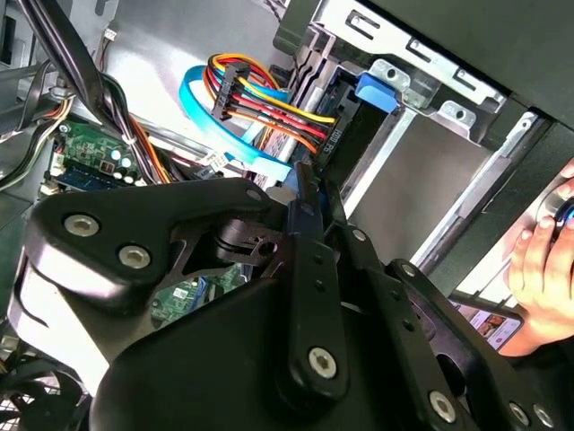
[request] How much distance separates the camera from point (412, 412)? Use a full sentence.
[reply] Point (412, 412) has a depth from the camera of 2.5 inches.
[request] Along the viewing direction, how far away is point (161, 40)? Use a full sentence.
[reply] From where the picture was taken, point (161, 40) is about 10.7 inches away.
[request] If I drew a straight line from point (450, 395) to point (412, 412), how long would it be? Use a full sentence.
[reply] As the crow flies, point (450, 395) to point (412, 412) is 0.5 inches.
[request] Which is farther away in this picture, point (108, 151) or point (517, 314)? Use a full sentence.
[reply] From the camera's viewpoint, the farther of point (108, 151) and point (517, 314) is point (517, 314).
[request] Which of the two, point (450, 395) or point (20, 170), is further from the camera? Use a full sentence.
[reply] Of the pair point (450, 395) and point (20, 170), the one farther out is point (20, 170).
[request] Please determine how far apart point (161, 40) and point (20, 170) are. Use a full sentence.
[reply] The real-world distance between point (161, 40) and point (20, 170) is approximately 6.2 inches.
[request] Depth estimate for point (329, 400), please. Use a full sentence.
[reply] From the lens, point (329, 400) is about 2.4 inches away.
